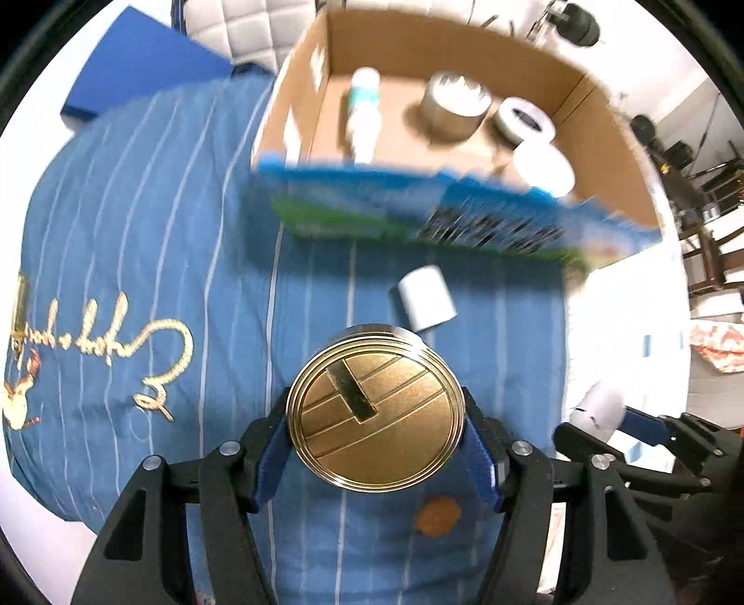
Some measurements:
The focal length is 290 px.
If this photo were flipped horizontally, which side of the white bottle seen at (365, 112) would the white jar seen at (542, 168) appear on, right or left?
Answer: left
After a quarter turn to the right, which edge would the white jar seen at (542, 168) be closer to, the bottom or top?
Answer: bottom
